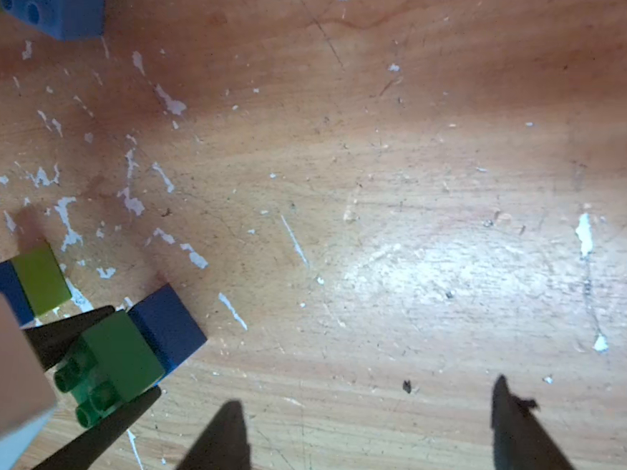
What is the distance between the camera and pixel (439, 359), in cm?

18.2 cm from the camera.

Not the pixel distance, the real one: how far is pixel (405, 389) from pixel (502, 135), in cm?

Best guess: 10.3 cm.

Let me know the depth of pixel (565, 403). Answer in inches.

It's about 6.6 in away.

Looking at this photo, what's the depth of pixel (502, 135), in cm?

It's 13.8 cm away.

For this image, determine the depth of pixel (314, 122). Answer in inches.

6.6 in.

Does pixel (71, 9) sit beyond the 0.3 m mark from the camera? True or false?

False

